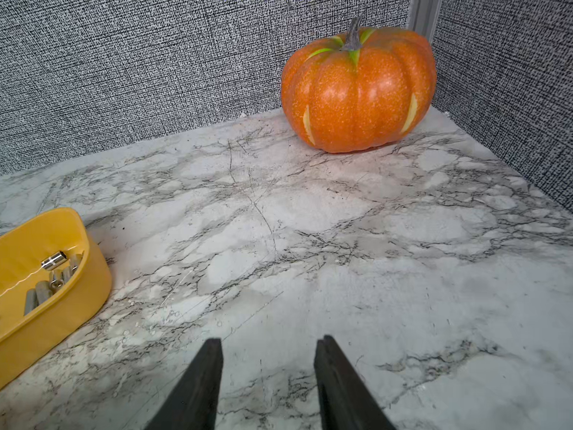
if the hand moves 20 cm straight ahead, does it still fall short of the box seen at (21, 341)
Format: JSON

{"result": false}

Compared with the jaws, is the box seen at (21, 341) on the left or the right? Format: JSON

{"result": "left"}

